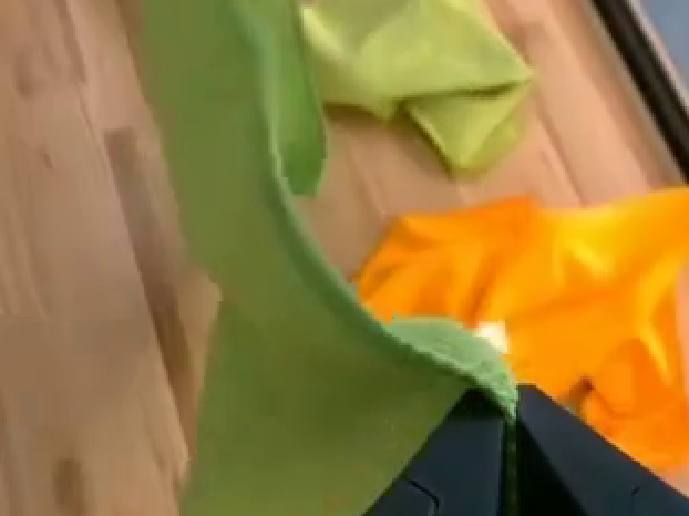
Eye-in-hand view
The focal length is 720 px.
1. Work out how far the point at [470, 215] is from the point at [632, 417]. [mm]
173 mm
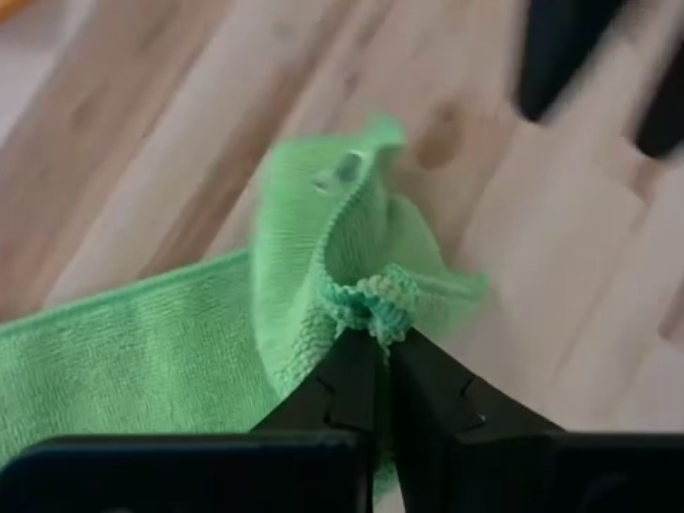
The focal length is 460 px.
2. Work out how far the point at [2, 413] is from the point at [59, 193]. [mm]
88 mm
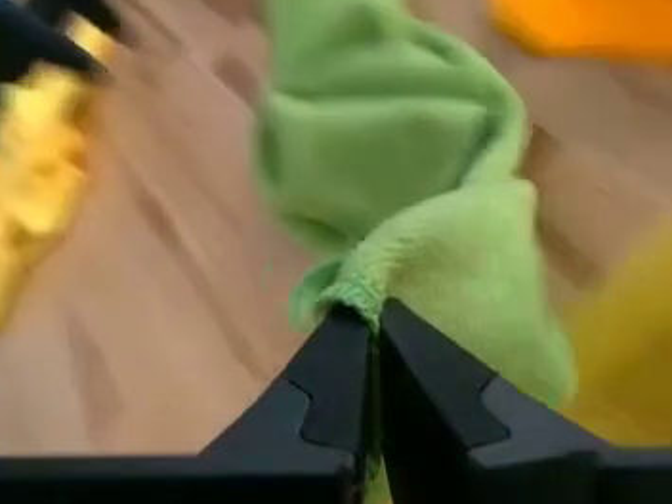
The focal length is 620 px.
3. Work out how far the point at [352, 403] is from the point at [491, 4]. [mm]
262 mm
